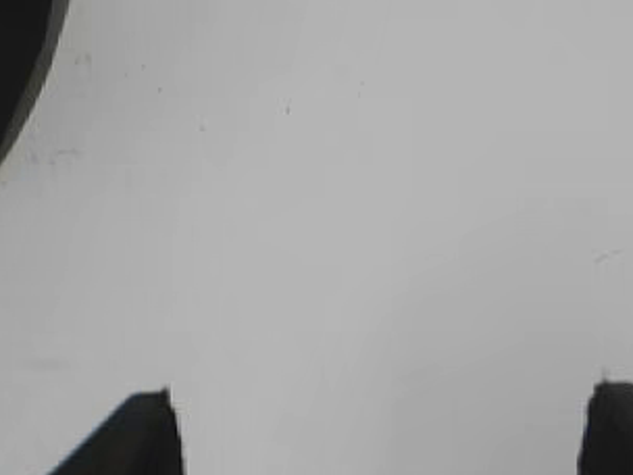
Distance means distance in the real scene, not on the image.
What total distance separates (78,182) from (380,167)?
12.3 cm

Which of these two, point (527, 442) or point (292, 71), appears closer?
point (527, 442)

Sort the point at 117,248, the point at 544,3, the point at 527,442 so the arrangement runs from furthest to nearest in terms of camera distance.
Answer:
the point at 544,3
the point at 117,248
the point at 527,442

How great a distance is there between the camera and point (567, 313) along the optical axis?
373 mm

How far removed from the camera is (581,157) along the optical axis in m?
0.416

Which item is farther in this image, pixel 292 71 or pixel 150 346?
pixel 292 71

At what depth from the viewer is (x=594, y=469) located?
4.37 inches

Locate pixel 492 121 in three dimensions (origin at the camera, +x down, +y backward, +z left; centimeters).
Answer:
(-4.9, -43.1, -7.5)

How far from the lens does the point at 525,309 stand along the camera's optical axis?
37.5cm

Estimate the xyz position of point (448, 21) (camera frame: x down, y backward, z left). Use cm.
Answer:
(-9.9, -46.8, -6.1)

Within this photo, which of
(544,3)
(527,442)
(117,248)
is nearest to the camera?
(527,442)

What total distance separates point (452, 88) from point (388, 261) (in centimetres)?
9.6

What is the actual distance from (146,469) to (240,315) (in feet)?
0.917

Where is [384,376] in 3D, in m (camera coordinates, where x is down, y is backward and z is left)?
(0.050, -0.363, -0.024)

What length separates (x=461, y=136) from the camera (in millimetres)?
427

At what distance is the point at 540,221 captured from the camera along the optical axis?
39.8 cm

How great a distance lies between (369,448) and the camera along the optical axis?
0.346 m

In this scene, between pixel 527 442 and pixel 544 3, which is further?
pixel 544 3

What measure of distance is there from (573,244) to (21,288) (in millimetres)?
211

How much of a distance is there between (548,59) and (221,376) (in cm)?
20.5

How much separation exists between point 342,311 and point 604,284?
10.0 cm

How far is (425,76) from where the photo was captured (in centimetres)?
44.9

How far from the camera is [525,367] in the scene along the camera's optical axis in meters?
0.360
